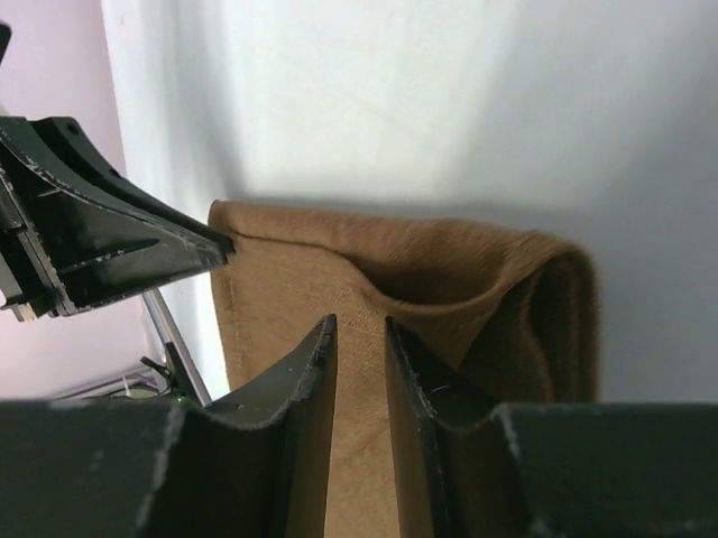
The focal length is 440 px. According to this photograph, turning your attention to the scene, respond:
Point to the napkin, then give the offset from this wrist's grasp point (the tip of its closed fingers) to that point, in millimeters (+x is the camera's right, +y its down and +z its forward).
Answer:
(286, 280), offset (-36, -13, 60)

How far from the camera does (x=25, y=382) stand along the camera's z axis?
74.8 cm

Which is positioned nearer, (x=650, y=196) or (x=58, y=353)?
(x=650, y=196)

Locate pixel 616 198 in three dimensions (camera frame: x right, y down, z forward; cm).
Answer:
(5.0, -1.5, 8.6)

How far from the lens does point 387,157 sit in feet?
0.467

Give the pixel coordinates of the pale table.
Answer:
(449,101)

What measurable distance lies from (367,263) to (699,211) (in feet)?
0.313

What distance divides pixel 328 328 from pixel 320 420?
0.127 feet

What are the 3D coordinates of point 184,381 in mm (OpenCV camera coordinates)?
(-224, 137, 544)

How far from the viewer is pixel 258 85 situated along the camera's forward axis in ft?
0.684

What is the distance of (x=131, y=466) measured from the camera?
3.1 cm

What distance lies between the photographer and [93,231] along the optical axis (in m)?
0.224

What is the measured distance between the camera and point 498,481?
0.113 feet

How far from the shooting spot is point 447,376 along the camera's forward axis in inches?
3.55

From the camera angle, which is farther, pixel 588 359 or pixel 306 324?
pixel 306 324

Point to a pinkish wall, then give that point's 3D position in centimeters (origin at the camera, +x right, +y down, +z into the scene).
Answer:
(45, 67), at (-38.0, -24.4, 51.7)

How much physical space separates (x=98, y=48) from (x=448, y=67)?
58.8 centimetres

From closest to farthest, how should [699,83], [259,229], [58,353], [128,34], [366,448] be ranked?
1. [699,83]
2. [366,448]
3. [259,229]
4. [128,34]
5. [58,353]

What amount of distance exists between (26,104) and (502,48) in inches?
24.92

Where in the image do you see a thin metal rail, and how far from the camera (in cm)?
(168, 336), 60.2 cm

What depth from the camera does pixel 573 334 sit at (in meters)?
0.100
